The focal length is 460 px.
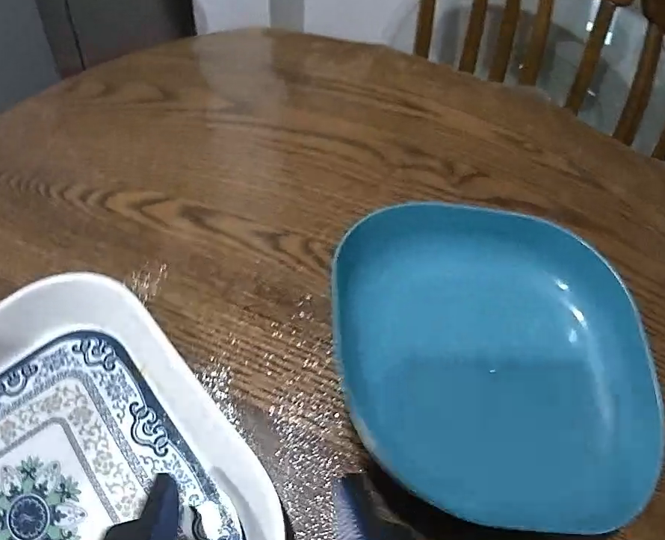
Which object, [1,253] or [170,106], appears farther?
[170,106]

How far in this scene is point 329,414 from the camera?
14.7 centimetres

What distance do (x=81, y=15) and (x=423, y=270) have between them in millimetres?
991

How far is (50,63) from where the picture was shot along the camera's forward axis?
2.554ft

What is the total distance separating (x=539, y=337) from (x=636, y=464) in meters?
0.064

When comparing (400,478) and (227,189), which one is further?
(227,189)

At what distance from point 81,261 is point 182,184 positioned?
0.064 meters

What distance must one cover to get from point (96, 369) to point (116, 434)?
27 mm

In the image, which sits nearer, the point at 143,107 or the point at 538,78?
the point at 143,107

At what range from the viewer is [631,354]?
150 mm

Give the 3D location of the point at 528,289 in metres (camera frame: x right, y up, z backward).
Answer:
(0.083, -0.005, -0.183)

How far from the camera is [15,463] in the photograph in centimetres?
11.7

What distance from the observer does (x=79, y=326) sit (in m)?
0.154

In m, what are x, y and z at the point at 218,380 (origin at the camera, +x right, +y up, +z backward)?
(-0.039, -0.038, -0.150)

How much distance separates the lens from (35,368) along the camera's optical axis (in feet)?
0.464

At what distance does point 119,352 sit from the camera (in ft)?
0.490

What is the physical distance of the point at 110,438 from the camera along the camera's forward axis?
12.9 centimetres

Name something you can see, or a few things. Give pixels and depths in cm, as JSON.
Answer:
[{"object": "blue square bowl", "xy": [493, 373], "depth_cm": 16.1}]
